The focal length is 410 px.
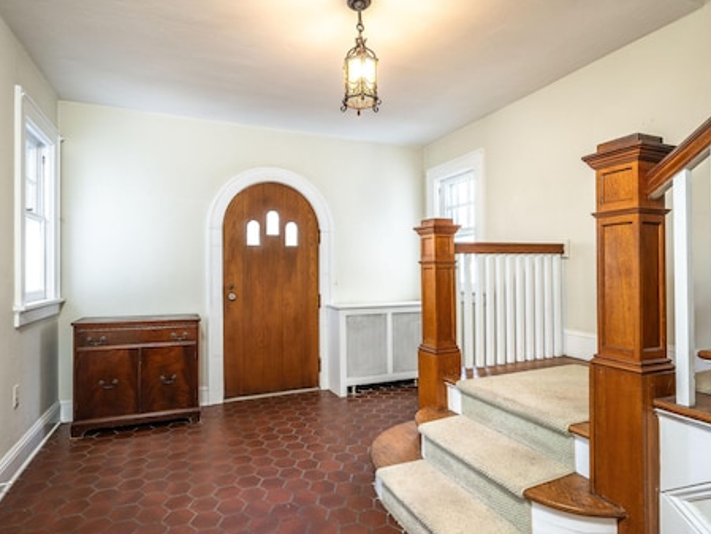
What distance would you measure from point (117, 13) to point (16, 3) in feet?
1.68

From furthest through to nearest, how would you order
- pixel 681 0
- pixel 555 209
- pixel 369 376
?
pixel 369 376, pixel 555 209, pixel 681 0

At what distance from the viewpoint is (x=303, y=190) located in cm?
428

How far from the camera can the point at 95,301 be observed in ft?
11.5

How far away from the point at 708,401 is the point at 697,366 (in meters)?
1.10

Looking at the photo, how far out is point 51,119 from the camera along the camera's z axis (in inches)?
126

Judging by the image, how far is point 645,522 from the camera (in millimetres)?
1457

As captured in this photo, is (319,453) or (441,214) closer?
(319,453)

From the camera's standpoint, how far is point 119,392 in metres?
3.11

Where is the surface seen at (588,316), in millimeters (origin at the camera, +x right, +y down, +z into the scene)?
(1716, 365, 3130)

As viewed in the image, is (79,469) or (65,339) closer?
(79,469)

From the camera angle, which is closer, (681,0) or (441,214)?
(681,0)

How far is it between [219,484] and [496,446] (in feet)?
5.09

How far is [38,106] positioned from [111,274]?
1395mm

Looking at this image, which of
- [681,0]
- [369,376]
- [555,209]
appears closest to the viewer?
[681,0]

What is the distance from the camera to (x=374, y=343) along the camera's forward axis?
164 inches

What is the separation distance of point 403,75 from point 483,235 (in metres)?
1.70

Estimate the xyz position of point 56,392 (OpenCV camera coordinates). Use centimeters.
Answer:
(-246, 103, 330)

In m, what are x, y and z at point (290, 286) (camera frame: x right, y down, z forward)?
(-0.67, 0.20, 4.22)

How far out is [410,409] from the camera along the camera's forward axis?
3.57 metres

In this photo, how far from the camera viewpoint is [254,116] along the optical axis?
3.83m

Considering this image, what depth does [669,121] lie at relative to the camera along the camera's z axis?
8.74 feet

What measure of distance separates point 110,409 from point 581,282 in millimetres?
3693
